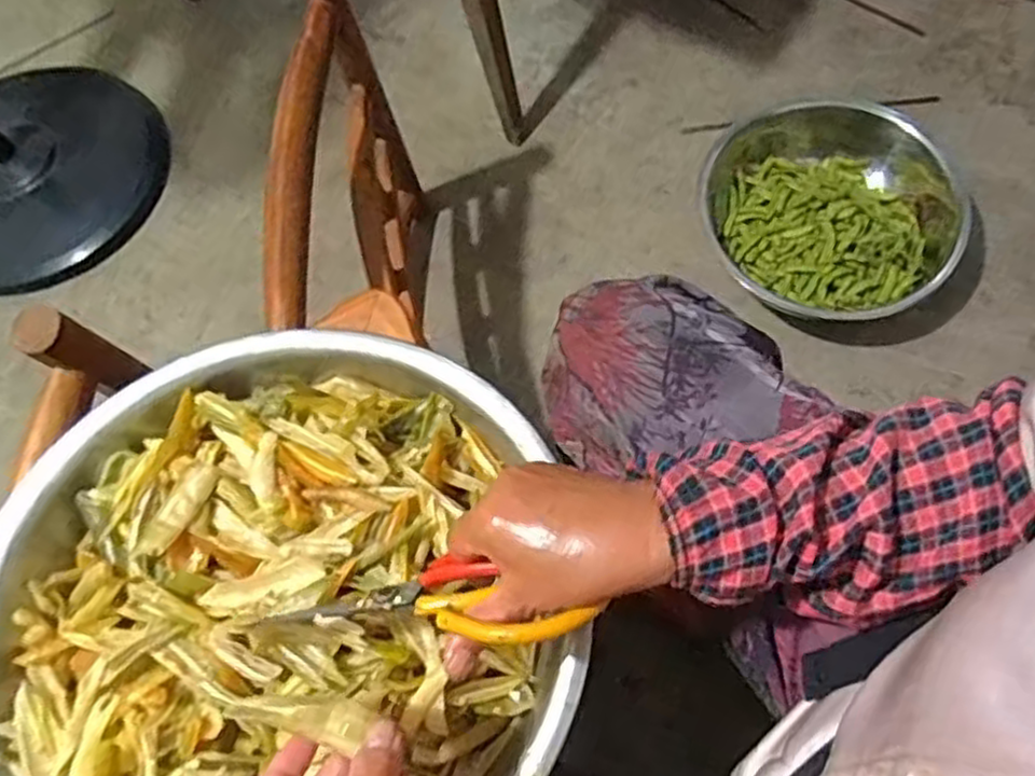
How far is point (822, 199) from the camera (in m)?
0.991
